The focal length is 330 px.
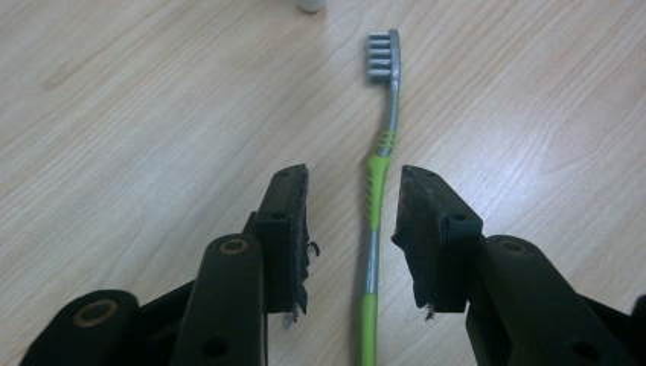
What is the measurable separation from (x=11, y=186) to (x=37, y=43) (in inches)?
3.13

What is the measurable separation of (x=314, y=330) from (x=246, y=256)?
0.115 m

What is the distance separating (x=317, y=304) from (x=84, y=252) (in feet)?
0.407

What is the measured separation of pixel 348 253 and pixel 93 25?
0.188 meters

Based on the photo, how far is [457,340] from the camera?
0.168 metres

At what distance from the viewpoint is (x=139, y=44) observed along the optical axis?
0.181 m

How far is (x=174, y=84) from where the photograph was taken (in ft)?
0.589

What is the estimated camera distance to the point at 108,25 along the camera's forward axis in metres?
0.182

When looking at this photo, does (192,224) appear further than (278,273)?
Yes

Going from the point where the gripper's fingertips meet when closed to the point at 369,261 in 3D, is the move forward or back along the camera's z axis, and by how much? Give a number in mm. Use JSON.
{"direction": "forward", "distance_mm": 50}

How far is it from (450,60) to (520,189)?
0.263 ft

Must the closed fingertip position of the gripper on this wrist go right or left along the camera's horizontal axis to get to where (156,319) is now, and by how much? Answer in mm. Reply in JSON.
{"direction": "left", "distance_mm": 43}

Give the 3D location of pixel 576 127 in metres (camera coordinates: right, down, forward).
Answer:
(0.139, -0.031, 0.180)

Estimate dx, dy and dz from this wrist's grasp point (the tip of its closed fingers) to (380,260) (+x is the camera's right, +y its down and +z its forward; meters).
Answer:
(0.020, 0.032, 0.058)

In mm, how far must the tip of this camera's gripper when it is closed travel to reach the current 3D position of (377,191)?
54

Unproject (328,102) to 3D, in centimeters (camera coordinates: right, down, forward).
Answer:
(0.3, -4.4, 17.9)

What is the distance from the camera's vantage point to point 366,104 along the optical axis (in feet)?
0.589

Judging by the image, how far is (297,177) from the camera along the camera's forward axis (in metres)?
0.100

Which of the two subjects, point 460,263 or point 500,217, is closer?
point 460,263

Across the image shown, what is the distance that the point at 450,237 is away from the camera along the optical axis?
75 millimetres

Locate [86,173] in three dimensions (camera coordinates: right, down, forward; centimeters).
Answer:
(-12.6, -0.5, 17.4)

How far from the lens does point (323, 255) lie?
17.2 cm

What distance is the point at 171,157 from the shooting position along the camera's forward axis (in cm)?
17.6

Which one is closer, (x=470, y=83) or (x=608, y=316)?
(x=608, y=316)

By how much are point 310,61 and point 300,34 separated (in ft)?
0.055
